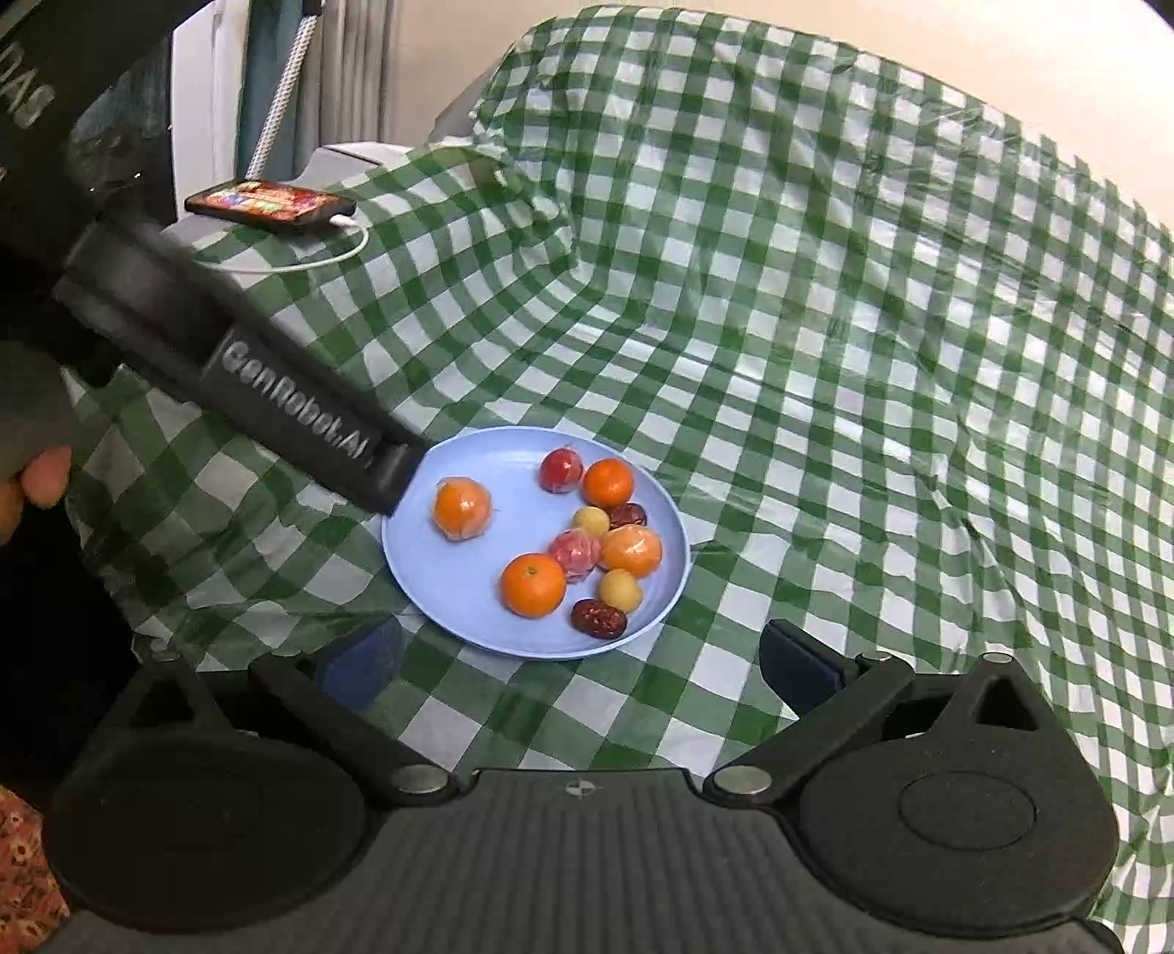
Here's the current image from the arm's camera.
Q1. For this image, determine the depth of the phone near column 275, row 207. (Unit: cm) Number only.
A1. 34.4

Q2. Can you see whether the orange fruit near column 532, row 581 or the green checked cloth is farther from the camera?
A2. green checked cloth

Q3. Give your best guess for how wide the orange fruit near column 532, row 581 is. (Unit: cm) Number only.
A3. 3.8

